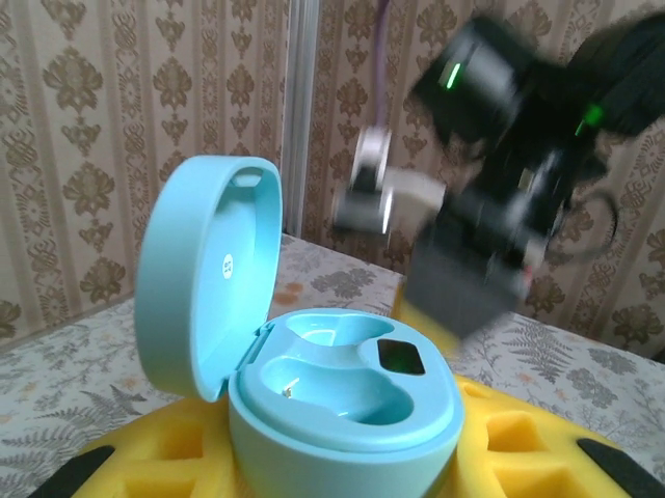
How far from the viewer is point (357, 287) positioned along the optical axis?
0.695 meters

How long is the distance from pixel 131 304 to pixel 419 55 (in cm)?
61.1

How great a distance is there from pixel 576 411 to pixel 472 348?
0.143 metres

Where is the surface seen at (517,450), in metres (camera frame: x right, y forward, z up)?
(0.031, 0.069, -0.035)

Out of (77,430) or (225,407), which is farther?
(77,430)

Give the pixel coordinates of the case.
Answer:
[343, 410]

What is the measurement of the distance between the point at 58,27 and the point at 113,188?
199 mm

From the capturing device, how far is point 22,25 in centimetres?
42.5

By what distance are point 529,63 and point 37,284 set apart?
588mm

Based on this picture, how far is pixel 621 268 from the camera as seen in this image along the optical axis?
2.050 ft

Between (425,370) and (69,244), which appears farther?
(69,244)

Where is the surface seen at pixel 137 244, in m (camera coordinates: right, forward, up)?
(-0.306, 0.622, 0.008)

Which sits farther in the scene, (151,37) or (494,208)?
(151,37)

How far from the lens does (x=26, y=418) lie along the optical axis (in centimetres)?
38.6

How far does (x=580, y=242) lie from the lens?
2.114 feet

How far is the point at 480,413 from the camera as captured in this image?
0.227 feet

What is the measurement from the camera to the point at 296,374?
0.069m

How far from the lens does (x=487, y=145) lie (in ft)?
0.863
